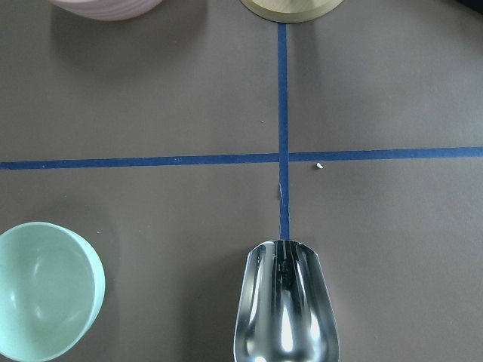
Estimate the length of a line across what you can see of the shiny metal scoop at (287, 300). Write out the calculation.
Physical span ≈ 8.6 cm
Edges: (240, 300), (329, 300)
Span in pixels = 329 - 240 = 89 px
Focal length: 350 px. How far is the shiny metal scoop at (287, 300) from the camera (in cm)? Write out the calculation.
Depth = focal length · physical span / span in pixels = 350 · 8.6 / 89 = 33.8 cm
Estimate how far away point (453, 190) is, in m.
0.36
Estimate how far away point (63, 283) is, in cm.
39.1
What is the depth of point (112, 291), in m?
0.39
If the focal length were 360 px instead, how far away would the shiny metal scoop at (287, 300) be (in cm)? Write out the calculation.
Depth = focal length · physical span / span in pixels = 360 · 8.6 / 89 = 34.8 cm
